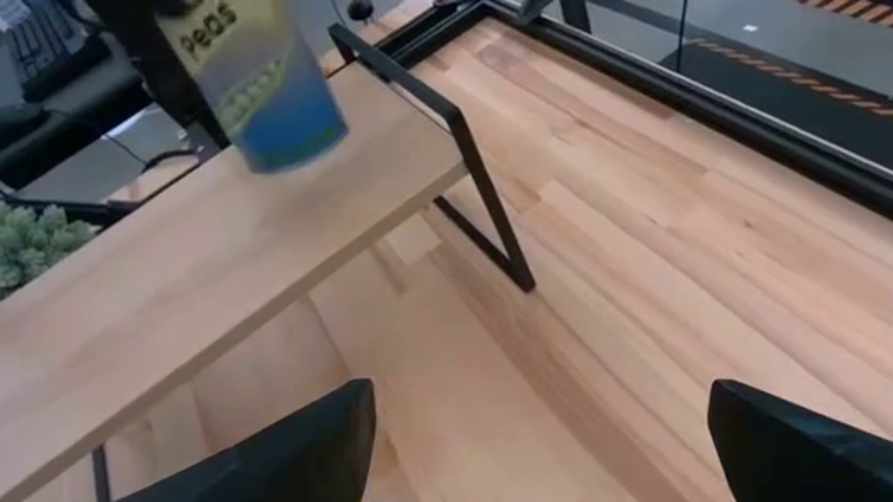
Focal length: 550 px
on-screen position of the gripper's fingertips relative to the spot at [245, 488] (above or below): above
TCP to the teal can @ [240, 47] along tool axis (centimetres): 20.9
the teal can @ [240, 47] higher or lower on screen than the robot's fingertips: higher
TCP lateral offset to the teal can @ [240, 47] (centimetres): left by 14.3
